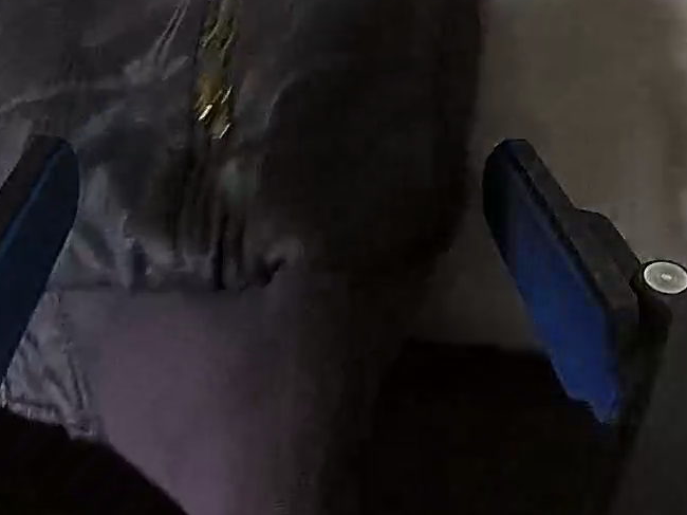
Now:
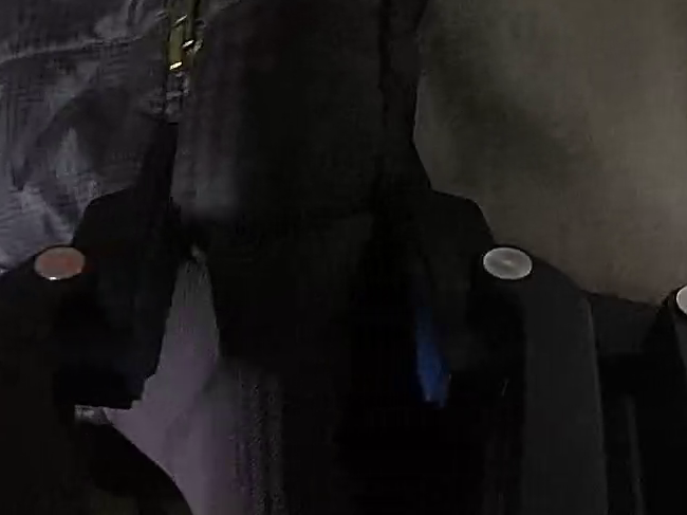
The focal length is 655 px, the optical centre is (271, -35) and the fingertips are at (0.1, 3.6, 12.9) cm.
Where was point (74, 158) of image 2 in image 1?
[104, 191]
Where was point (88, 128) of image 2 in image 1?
[118, 164]
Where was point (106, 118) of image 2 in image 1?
[137, 156]
